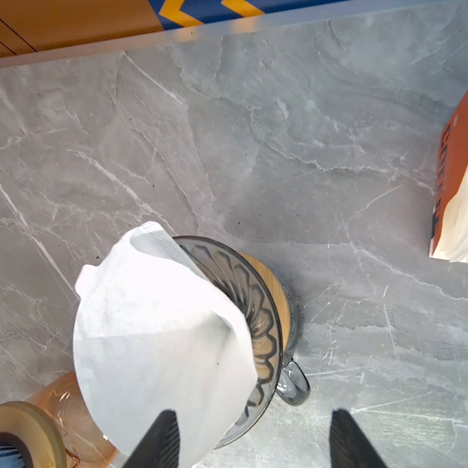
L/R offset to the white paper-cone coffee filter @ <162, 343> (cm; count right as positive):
-4.6
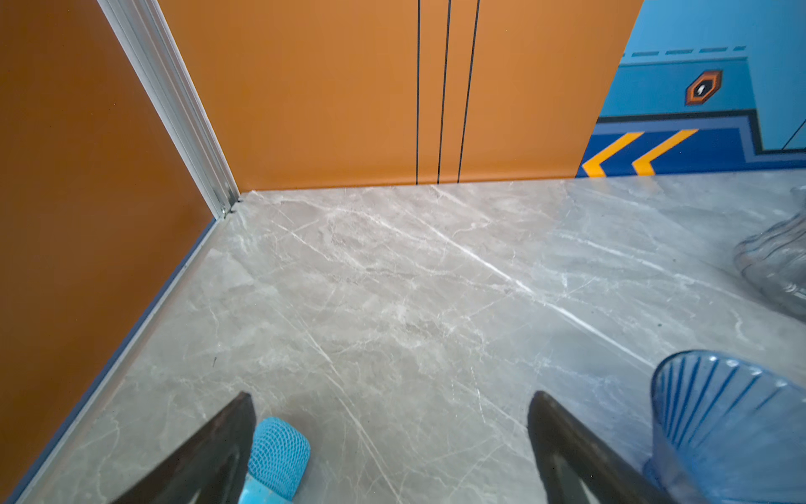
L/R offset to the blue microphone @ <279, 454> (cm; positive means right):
-6.8
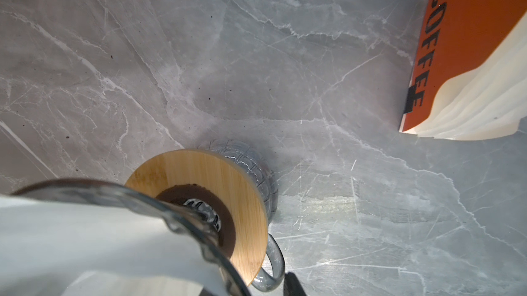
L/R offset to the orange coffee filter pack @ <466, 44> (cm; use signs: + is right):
+14.2
